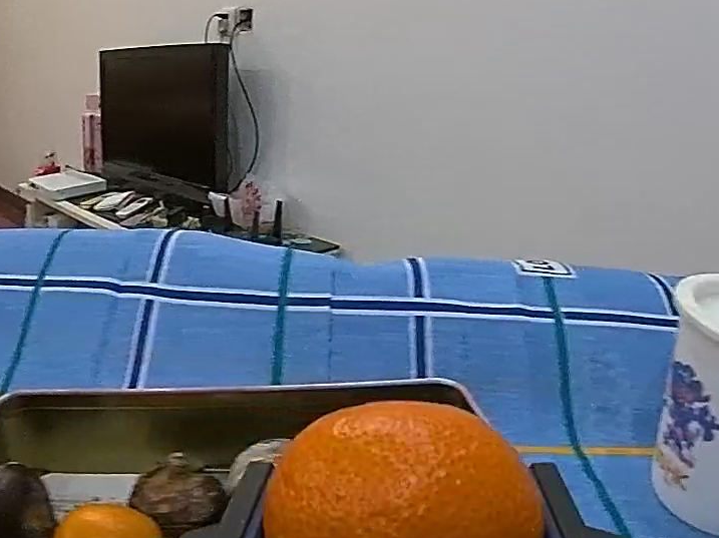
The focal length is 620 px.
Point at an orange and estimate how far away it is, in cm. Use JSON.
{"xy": [398, 508], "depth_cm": 8.6}
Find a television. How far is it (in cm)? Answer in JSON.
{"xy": [164, 97], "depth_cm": 180.5}
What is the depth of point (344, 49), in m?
1.491
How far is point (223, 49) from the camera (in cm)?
159.7
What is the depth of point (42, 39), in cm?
266.9
